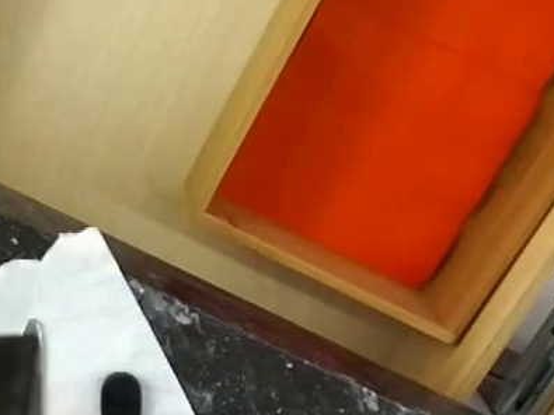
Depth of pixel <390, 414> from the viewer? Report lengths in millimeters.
The depth is 443 millimeters.
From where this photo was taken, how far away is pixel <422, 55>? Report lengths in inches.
It's roughly 21.4 inches from the lens.
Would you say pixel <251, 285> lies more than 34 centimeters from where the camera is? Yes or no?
Yes.
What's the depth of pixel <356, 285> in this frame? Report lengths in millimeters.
Pixel <356, 285> sits about 528 millimeters away.
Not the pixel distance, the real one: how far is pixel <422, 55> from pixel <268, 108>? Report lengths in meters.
I'd say 0.081 meters.
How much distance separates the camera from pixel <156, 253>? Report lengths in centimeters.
I'd say 57.0 centimeters.
